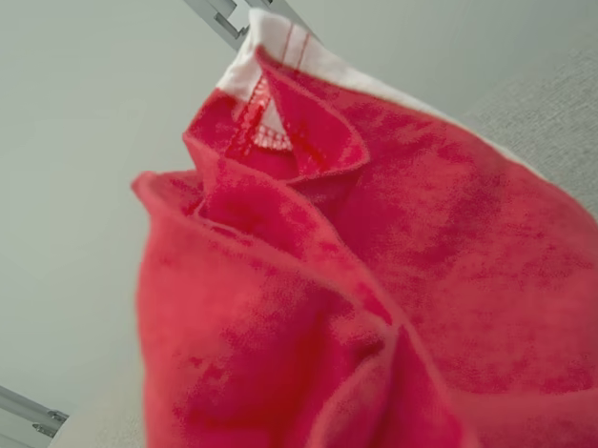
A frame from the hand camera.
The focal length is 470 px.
<question>Estimate the camera's range to point [12, 193]. (Unit: m) Tell me briefly.</question>
<answer>About 0.692 metres.</answer>
<question>Camera distance of point [513, 116]? (Unit: m) Answer in a sentence.</question>
<answer>The camera is 0.300 metres from point [513, 116].</answer>
<question>What depth would a depth sensor at the camera report for point [414, 58]? (Unit: m) Tell me briefly.</question>
<answer>Depth: 0.589 metres.</answer>
<question>Does point [139, 100] appear deeper in the image than point [40, 274]? Yes or no?</question>
<answer>No.</answer>
<question>Distance of point [386, 60] from the lens? (Unit: m) Tell me briefly.</question>
<answer>Somewhere near 0.591 metres.</answer>
<question>I need the actual distance from point [414, 58] to point [40, 274], not the on-screen one. (Unit: m) Tell me briefly.</question>
<answer>Close to 0.685 metres.</answer>
<question>So how far away from us is point [483, 26] in this picture? (Unit: m) Answer in a sentence.</question>
<answer>I'd say 0.570 metres.</answer>
